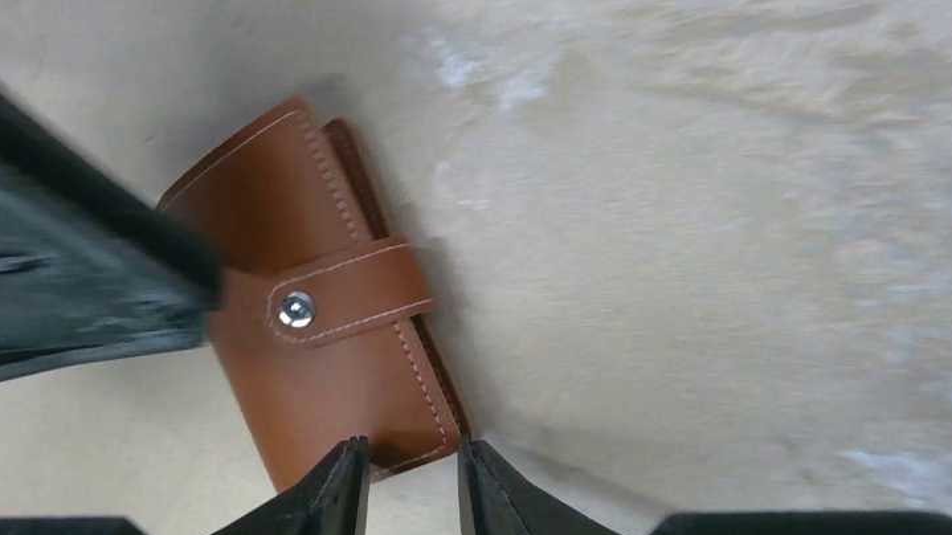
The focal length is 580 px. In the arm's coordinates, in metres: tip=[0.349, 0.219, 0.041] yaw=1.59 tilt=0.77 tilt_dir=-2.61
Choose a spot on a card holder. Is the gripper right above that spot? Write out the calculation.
Card holder: at (318, 329)
Spot straight below the gripper: (422, 420)
Error right in the picture ≈ -0.028 m
Error up in the picture ≈ 0.024 m
Picture right, in the arm's axes = (cos(yaw), sin(yaw)) = (cos(1.59), sin(1.59)) = (-0.019, 1.000)
Picture up, in the arm's axes = (-sin(yaw), cos(yaw)) = (-1.000, -0.019)
Move = error right × picture right + error up × picture up = -0.028 × (-0.019, 1.000) + 0.024 × (-1.000, -0.019) = (-0.023, -0.028) m
Goal = tip + move = (0.349, 0.219) + (-0.023, -0.028) = (0.326, 0.191) m
Distance to move = √((-0.023)² + (-0.028)²) = 0.036 m
Lined up (within 0.02 m)? 0.036 ≥ 0.02, so no
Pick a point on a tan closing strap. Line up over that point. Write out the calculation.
Tan closing strap: at (366, 290)
Spot straight below the gripper: (422, 420)
Error right in the picture ≈ -0.015 m
Error up in the picture ≈ 0.034 m
Picture right, in the arm's axes = (cos(yaw), sin(yaw)) = (cos(1.59), sin(1.59)) = (-0.019, 1.000)
Picture up, in the arm's axes = (-sin(yaw), cos(yaw)) = (-1.000, -0.019)
Move = error right × picture right + error up × picture up = -0.015 × (-0.019, 1.000) + 0.034 × (-1.000, -0.019) = (-0.034, -0.016) m
Goal = tip + move = (0.349, 0.219) + (-0.034, -0.016) = (0.315, 0.203) m
Distance to move = √((-0.034)² + (-0.016)²) = 0.038 m
Lined up already (within 0.02 m)? 0.038 ≥ 0.02, so no
